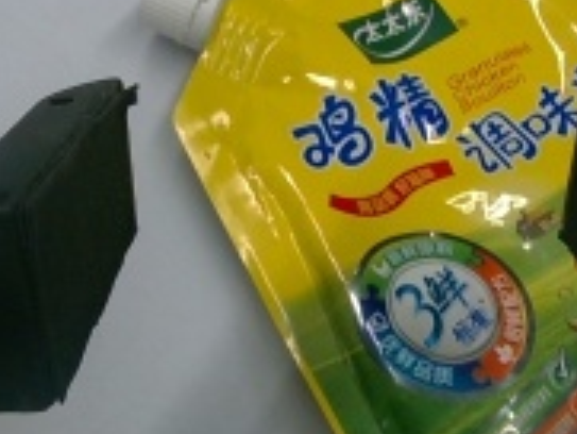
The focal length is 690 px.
### Which lies at the greater depth: the point at (393,301) or the point at (87,253)?
The point at (393,301) is farther.

### What distance is the point at (173,180) from the camera at in inches?
7.3 inches or so.

### please estimate depth for the point at (227,288)
In inches, please.
Somewhere near 6.9 inches.

### I'd like the distance from the camera to the point at (524,199). In inches, please.
The point at (524,199) sits about 7.0 inches away.

### How far away does the point at (447,400) sit from the point where this was shot in inches?
Around 5.9 inches.

